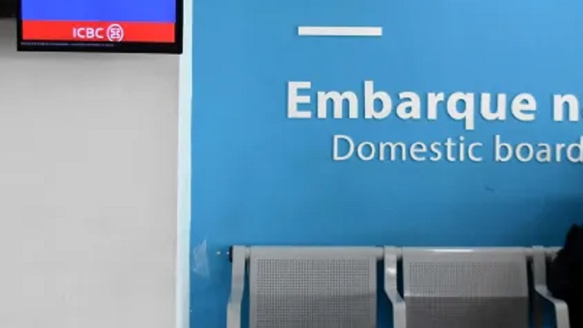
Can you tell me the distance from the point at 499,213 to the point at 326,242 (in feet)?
2.82

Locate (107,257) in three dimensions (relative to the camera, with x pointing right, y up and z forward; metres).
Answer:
(-0.73, -0.37, 3.71)

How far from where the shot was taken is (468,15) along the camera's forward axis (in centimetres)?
444

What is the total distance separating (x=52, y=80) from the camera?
145 inches

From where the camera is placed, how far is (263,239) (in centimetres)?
448

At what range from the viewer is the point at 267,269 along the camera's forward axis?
436 centimetres

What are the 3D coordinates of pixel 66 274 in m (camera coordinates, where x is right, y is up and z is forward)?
(-0.89, -0.44, 3.71)

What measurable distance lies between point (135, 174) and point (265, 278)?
0.96m

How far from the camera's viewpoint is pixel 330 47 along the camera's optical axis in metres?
4.45

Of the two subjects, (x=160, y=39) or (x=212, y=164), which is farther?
(x=212, y=164)

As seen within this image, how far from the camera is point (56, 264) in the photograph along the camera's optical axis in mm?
3706

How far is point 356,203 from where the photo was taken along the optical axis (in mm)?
4477

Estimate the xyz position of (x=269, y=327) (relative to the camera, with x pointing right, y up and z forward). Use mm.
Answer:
(-102, -763, 4333)

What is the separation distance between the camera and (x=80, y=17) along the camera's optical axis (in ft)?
11.4

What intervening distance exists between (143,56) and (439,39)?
4.99 feet

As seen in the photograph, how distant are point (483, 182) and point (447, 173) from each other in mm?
186

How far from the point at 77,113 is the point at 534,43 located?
86.9 inches

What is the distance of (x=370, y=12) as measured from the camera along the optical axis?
443 cm

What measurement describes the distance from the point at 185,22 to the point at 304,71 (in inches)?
29.6

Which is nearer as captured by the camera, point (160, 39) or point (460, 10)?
point (160, 39)
